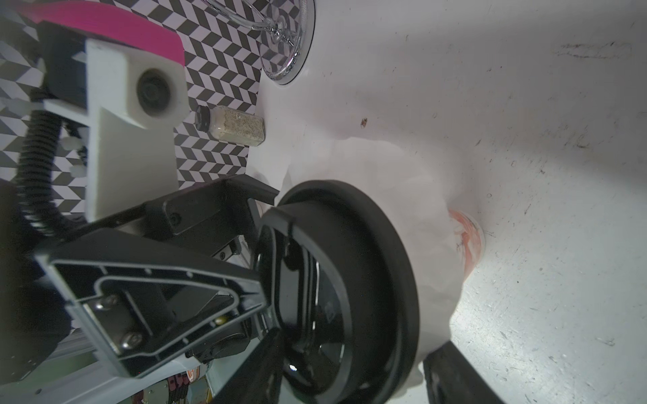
Input: How far away from the viewer does the spot at pixel column 153, row 331 sit in cm? Answer in a sentence.
Output: The spot at pixel column 153, row 331 appears at a camera distance of 11.2 cm.
Input: Tell me how far it is between the spot at pixel column 472, row 378 and the spot at pixel column 277, row 236. [cm] Answer in a sentence.
Output: The vector from the spot at pixel column 472, row 378 to the spot at pixel column 277, row 236 has a length of 7.5 cm.
Input: Give me the depth of the spot at pixel column 277, row 236. [cm] Answer in a sentence.
Output: The range from the camera to the spot at pixel column 277, row 236 is 9.0 cm.
Input: What distance is there between the spot at pixel column 517, row 344 and the spot at pixel column 371, row 80 in cm? Answer in a sentence.
Output: From the spot at pixel column 517, row 344 to the spot at pixel column 371, row 80 it is 29.4 cm.
